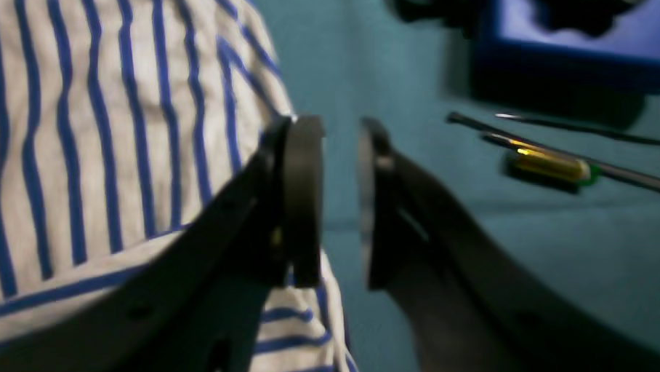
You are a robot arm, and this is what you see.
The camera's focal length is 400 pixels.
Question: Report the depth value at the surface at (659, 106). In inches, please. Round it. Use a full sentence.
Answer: The distance from the camera to the surface at (659, 106) is 10 inches.

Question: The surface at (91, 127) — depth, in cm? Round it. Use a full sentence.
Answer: The distance from the camera to the surface at (91, 127) is 20 centimetres.

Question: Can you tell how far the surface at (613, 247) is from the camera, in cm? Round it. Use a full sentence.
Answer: From the lens, the surface at (613, 247) is about 24 centimetres away.

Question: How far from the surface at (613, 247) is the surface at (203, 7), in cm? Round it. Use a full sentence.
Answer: A string stretched from the surface at (203, 7) to the surface at (613, 247) would measure 28 centimetres.

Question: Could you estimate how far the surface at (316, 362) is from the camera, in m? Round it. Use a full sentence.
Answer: From where the picture was taken, the surface at (316, 362) is about 0.19 metres away.

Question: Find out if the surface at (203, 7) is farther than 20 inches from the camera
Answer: no

